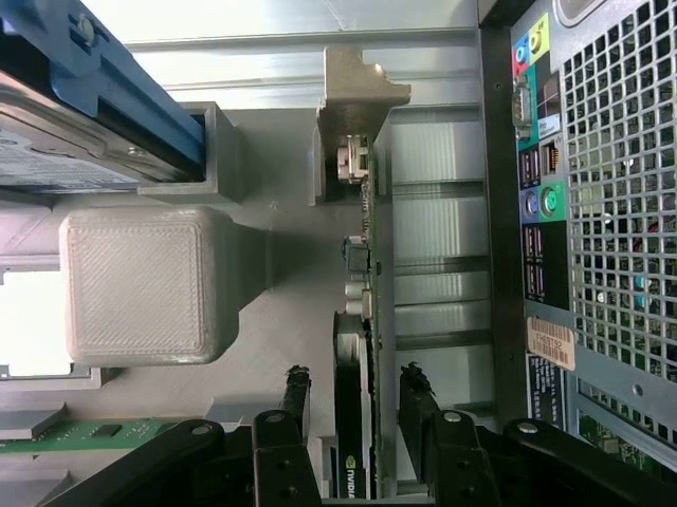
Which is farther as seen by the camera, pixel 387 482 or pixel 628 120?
pixel 387 482

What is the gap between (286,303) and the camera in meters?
0.214

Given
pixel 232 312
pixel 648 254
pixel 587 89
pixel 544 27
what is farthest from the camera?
pixel 544 27

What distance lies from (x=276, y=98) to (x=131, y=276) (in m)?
0.168

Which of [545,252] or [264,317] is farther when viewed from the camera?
[264,317]

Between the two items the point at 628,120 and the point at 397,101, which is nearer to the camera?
the point at 397,101

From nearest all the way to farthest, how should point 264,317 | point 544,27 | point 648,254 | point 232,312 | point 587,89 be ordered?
point 232,312
point 648,254
point 587,89
point 544,27
point 264,317

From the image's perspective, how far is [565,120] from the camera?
0.532 feet

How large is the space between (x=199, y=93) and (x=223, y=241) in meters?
0.167

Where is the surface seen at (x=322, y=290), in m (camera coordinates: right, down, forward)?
(-0.008, 0.017, 0.214)

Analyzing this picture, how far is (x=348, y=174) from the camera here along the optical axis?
0.467ft

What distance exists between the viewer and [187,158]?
0.516 feet

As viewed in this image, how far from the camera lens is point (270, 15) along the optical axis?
213mm

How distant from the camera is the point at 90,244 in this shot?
7.1 centimetres

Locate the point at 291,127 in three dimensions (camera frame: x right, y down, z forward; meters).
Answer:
(-0.023, -0.066, 0.211)

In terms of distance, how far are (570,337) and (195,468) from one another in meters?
0.149

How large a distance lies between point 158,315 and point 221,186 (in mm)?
114

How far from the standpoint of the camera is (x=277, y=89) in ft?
0.704

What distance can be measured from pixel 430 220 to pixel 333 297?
6.5cm

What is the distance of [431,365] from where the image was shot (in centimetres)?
22.2

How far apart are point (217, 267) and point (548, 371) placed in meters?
0.191

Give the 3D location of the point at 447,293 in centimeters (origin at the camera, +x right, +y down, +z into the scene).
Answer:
(5.9, 1.8, 22.1)

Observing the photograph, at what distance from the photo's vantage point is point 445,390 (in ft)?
0.729
